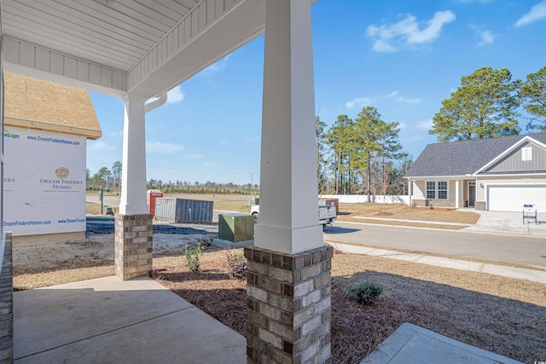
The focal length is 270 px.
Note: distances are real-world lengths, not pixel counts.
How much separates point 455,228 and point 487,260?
668 centimetres

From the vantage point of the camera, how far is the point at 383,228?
521 inches

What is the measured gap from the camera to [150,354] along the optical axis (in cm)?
250

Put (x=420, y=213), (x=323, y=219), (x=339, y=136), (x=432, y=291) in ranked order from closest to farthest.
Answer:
(x=432, y=291), (x=323, y=219), (x=420, y=213), (x=339, y=136)

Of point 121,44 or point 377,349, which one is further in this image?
point 121,44

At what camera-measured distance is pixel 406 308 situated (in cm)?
349

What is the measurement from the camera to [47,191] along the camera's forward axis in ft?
26.0

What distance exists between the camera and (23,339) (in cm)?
271

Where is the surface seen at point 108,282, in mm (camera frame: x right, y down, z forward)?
(-2770, 1698, 4473)

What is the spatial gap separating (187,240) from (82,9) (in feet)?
22.4

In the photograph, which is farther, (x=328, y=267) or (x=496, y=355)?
(x=496, y=355)

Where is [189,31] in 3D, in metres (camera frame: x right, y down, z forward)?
(-0.94, -1.70, 3.00)

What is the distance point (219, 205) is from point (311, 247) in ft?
89.3

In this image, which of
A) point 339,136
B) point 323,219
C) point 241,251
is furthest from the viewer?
point 339,136

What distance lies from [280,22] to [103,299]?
165 inches

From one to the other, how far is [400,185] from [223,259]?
3344cm

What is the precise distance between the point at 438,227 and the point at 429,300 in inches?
431

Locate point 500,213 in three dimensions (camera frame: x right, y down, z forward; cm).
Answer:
(1458, 202, 1700)

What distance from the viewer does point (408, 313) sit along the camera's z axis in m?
3.34

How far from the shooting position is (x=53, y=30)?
11.1 feet

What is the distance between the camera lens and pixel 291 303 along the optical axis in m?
1.61

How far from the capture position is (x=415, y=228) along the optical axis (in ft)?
42.2

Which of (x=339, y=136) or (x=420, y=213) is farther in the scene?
(x=339, y=136)
